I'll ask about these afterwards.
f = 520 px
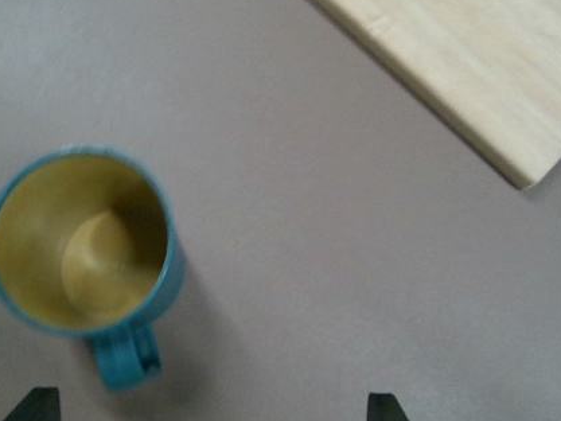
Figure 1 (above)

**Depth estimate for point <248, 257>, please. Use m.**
Looks like 0.32 m.

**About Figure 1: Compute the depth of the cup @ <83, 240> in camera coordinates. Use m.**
Roughly 0.31 m.

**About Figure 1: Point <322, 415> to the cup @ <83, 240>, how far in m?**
roughly 0.18 m

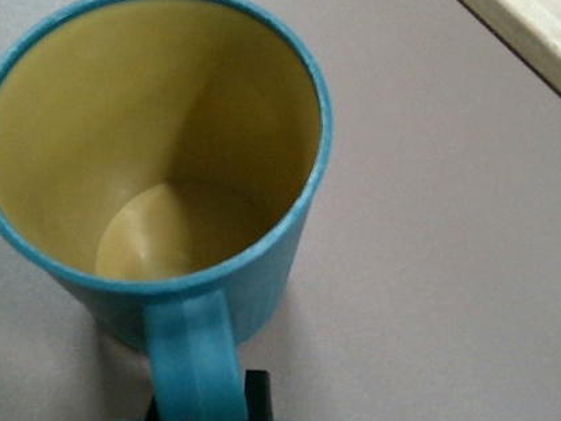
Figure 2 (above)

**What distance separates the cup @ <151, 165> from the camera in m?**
It's about 0.20 m away.

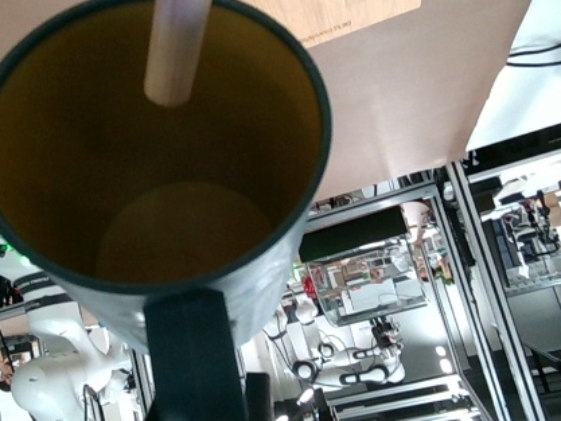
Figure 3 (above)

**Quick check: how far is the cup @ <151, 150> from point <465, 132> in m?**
Roughly 1.29 m.

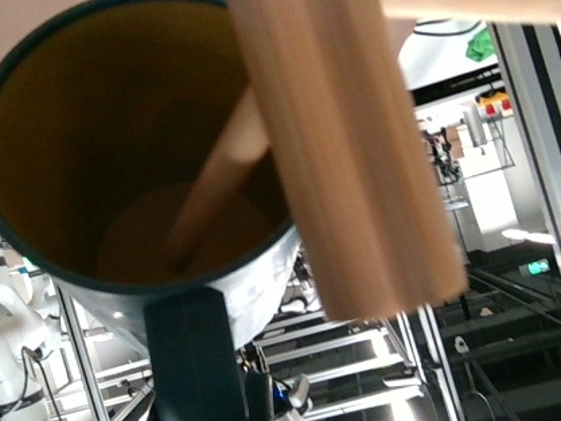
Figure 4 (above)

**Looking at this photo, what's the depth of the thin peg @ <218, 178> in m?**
Roughly 0.12 m.

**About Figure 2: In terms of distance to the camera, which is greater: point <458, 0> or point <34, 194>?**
Point <458, 0> lies farther out.

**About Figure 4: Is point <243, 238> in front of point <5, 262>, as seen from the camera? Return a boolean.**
True

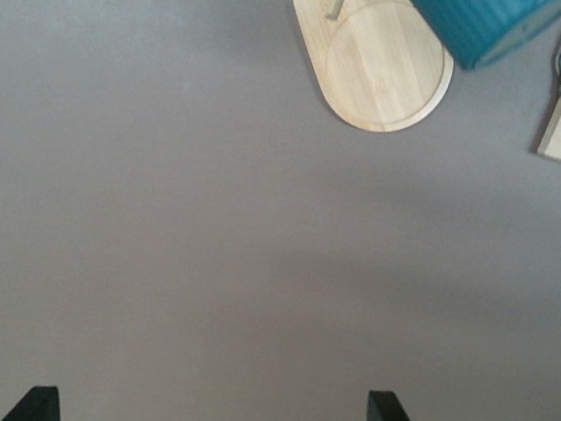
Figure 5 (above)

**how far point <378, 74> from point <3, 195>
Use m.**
That's roughly 0.43 m.

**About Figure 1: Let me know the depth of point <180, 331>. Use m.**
The depth is 0.31 m.

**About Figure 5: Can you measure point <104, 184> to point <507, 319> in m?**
They're about 0.49 m apart.

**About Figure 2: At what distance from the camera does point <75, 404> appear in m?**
0.18 m.

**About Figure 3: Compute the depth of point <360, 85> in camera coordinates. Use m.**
It's 0.87 m away.

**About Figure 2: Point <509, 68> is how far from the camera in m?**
0.29 m from the camera.

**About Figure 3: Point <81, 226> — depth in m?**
Roughly 0.16 m from the viewpoint.

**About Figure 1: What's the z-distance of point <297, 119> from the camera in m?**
Maybe 0.35 m.

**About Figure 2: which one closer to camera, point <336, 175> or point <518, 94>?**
Point <336, 175>, by the look of it.

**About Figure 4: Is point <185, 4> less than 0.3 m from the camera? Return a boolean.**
True

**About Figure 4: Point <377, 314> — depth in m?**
Close to 0.08 m.

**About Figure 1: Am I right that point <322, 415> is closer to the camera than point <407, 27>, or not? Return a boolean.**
True

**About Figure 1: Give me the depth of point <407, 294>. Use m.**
Estimated at 0.32 m.

